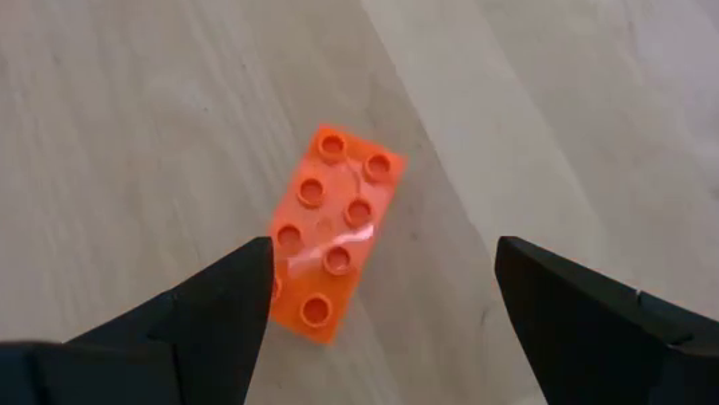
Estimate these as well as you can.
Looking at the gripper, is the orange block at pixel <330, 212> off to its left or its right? left
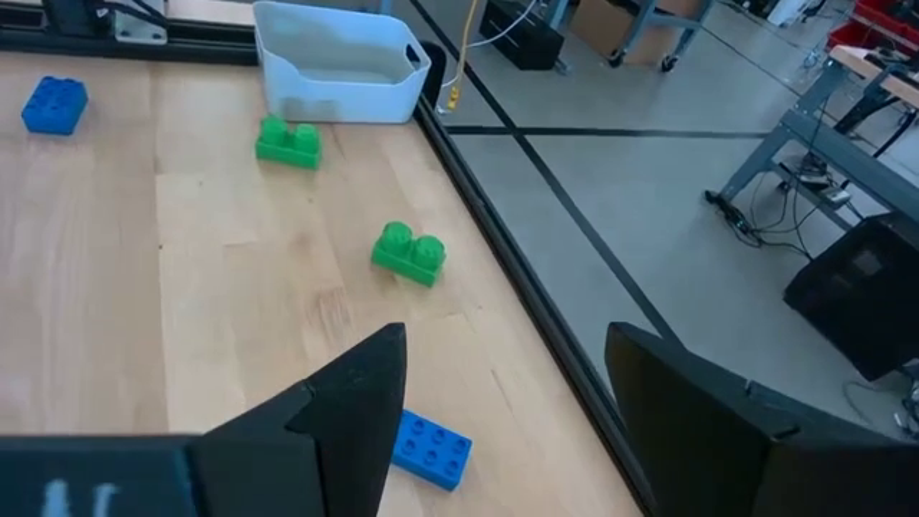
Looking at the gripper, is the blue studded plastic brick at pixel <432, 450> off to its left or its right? left
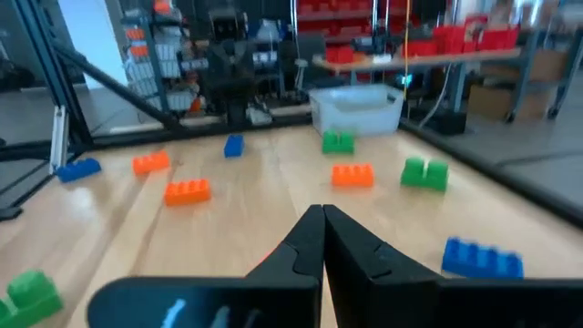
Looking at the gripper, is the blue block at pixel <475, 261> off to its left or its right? right
